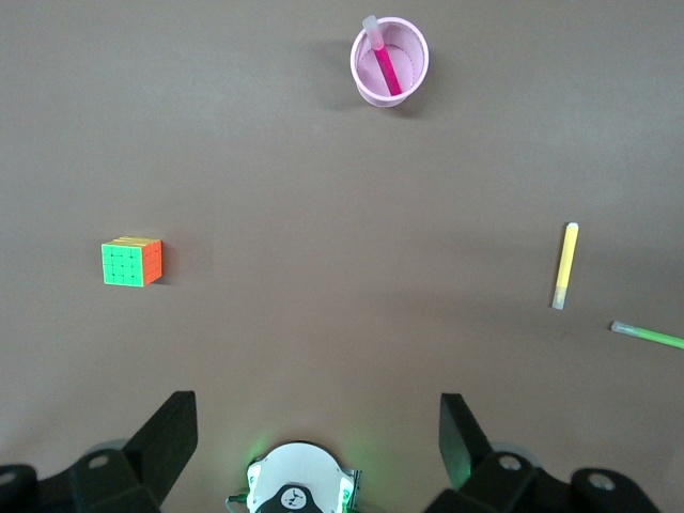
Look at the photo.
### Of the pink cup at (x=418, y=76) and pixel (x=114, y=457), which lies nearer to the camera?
Pixel (x=114, y=457) is nearer.

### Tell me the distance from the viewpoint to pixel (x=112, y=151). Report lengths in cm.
About 60.5 cm from the camera.

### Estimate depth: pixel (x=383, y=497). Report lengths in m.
Approximately 0.736 m.

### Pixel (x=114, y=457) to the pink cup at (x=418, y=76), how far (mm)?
~495 mm

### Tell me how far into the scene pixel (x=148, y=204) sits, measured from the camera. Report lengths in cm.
Around 62.3 cm.

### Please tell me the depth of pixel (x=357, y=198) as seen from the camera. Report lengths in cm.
Looks like 60.7 cm.

